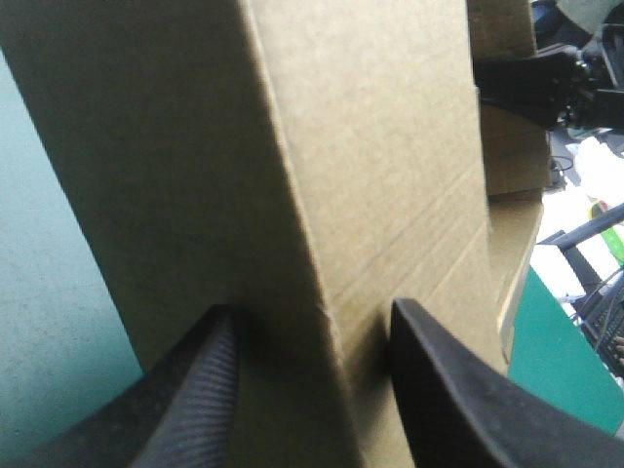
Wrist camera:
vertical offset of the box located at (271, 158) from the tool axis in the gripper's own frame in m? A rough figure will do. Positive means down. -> -0.05
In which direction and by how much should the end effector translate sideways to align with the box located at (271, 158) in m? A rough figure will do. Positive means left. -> 0.01
